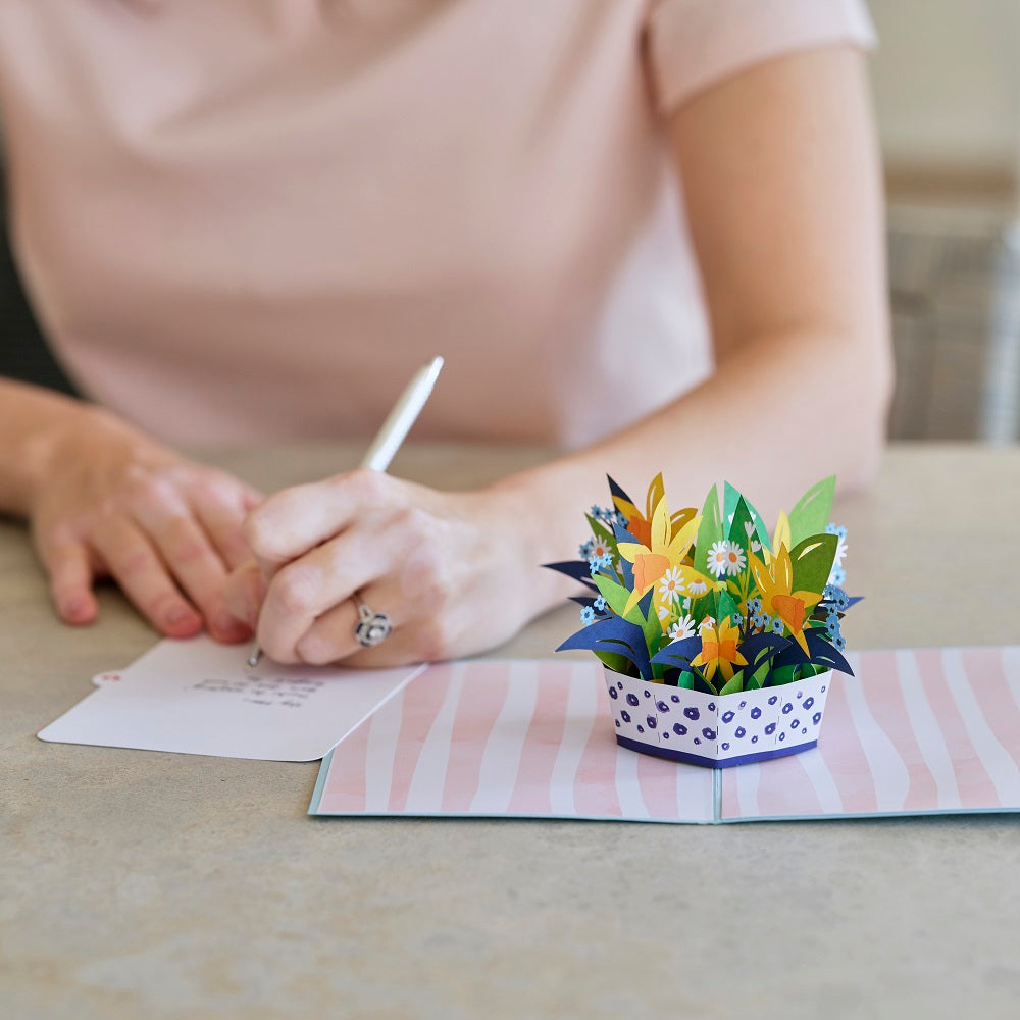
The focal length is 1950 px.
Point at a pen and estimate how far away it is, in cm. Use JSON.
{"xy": [392, 435], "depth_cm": 73.8}
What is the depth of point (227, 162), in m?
1.058
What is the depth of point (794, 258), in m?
0.923
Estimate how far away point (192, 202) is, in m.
1.074
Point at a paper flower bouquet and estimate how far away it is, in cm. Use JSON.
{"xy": [714, 622], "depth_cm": 62.5}
